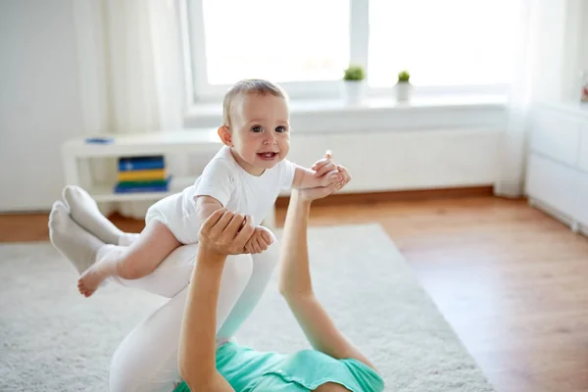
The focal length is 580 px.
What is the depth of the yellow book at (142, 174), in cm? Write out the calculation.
Endpoints: (117, 176), (167, 174)
Actual size ≈ 26.0 cm
Size in pixels = √((167 − 117)² + (176 − 174)²) = 50 px
Depth = focal length × actual size ÷ size in pixels = 580 × 26.0 ÷ 50 = 301.6 cm
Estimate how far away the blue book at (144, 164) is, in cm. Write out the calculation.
Endpoints: (117, 164), (164, 162)
Actual size ≈ 24.7 cm
Size in pixels = √((164 − 117)² + (164 − 162)²) = 47 px
Depth = focal length × actual size ÷ size in pixels = 580 × 24.7 ÷ 47 = 304.8 cm
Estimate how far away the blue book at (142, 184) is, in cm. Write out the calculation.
Endpoints: (113, 189), (169, 184)
Actual size ≈ 29.1 cm
Size in pixels = √((169 − 113)² + (189 − 184)²) = 56 px
Depth = focal length × actual size ÷ size in pixels = 580 × 29.1 ÷ 56 = 301.4 cm
